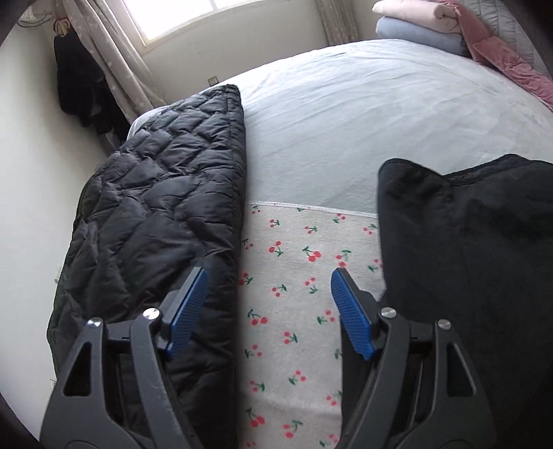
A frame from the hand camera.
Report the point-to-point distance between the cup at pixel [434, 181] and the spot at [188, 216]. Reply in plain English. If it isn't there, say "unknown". unknown
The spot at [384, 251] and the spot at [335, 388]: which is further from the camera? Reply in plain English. That would be the spot at [384, 251].
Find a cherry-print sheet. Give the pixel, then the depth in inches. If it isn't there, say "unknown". [294, 293], 6.4 in
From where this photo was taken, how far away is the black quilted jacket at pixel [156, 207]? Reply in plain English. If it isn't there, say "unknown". I'd say 7.4 in.
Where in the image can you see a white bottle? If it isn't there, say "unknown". unknown
